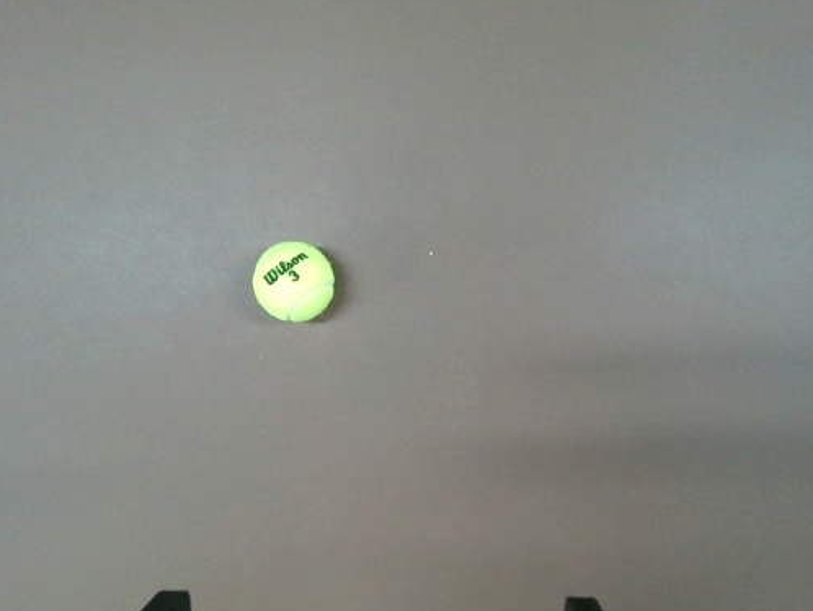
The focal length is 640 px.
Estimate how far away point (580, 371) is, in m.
0.591
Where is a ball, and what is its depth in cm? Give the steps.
Pixel: (294, 272)
Edge pixels: (253, 281), (333, 281)
Span in pixels = 333 - 253 = 80 px
Real span ≈ 6.6 cm
Distance = focal length * real span / span in pixels = 640 * 6.6 / 80 = 52.8 cm
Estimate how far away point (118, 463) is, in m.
0.601
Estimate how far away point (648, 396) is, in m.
0.596
